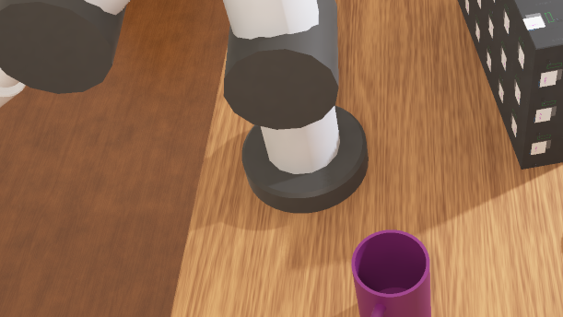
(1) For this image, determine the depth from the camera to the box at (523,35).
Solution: 72.6 cm
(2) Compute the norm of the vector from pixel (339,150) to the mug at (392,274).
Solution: 15.8 cm
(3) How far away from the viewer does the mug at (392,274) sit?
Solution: 74.2 cm
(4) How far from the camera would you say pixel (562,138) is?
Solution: 79.5 cm
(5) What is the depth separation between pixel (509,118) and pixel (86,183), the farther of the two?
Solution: 124.6 cm
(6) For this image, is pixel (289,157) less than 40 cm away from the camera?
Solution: No
